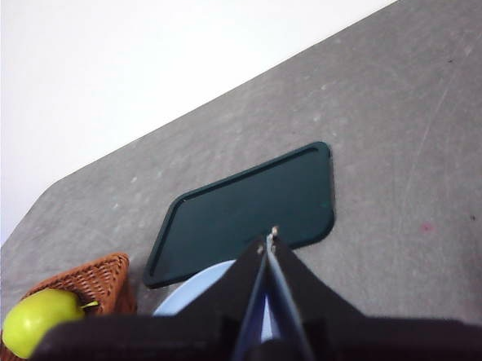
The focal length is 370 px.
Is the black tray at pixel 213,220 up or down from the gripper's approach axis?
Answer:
Down.
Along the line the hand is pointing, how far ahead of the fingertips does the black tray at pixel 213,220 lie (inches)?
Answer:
12.9 in.
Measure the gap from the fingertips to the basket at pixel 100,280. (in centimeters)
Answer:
41.6 cm.
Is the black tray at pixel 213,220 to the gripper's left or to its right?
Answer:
Left.
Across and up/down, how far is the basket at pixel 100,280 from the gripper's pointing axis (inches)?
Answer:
8.3 in to the left, 8.7 in down.
